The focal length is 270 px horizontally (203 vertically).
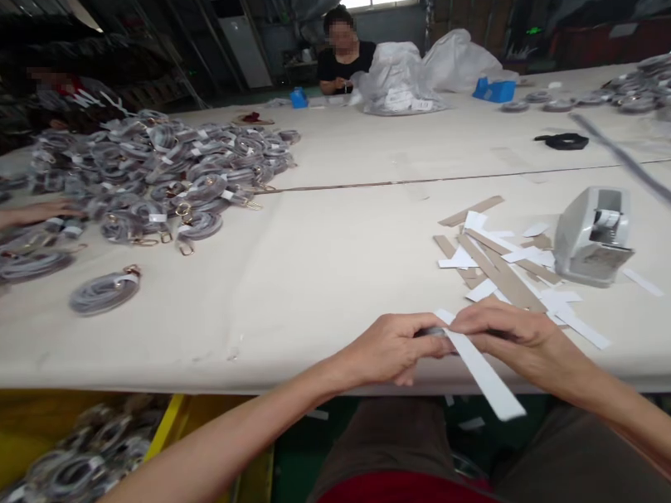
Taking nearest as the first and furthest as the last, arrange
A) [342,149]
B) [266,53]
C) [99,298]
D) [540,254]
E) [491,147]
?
[540,254]
[99,298]
[491,147]
[342,149]
[266,53]

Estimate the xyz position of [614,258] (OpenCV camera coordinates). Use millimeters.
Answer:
(378, 12, 326)

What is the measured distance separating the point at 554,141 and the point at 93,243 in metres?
1.29

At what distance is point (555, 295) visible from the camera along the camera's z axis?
0.38 m

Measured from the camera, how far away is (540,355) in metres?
0.22

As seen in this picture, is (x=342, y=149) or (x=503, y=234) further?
(x=342, y=149)

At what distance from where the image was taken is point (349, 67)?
1.61 metres

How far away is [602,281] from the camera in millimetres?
365

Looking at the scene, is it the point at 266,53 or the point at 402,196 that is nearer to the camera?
the point at 402,196

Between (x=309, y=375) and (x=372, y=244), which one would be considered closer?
(x=309, y=375)

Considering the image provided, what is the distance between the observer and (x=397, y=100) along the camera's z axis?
1.02m

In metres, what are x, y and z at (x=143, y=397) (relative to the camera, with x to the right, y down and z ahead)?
(-0.565, 0.570, 0.938)

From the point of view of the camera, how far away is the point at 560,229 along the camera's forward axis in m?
0.45

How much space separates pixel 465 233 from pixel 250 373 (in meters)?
0.47

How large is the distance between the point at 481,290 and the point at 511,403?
272 millimetres

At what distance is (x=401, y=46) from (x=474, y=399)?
70.70 inches

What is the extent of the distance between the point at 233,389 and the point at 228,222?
0.45 m

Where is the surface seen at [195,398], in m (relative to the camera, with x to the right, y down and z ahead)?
(-0.280, 0.395, 0.630)

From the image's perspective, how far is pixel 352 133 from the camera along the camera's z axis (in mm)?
996

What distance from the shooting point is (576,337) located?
1.107 ft

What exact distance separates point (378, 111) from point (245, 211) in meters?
0.92

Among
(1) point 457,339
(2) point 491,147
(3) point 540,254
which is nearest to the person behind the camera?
(1) point 457,339

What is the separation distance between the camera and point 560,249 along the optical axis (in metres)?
0.42
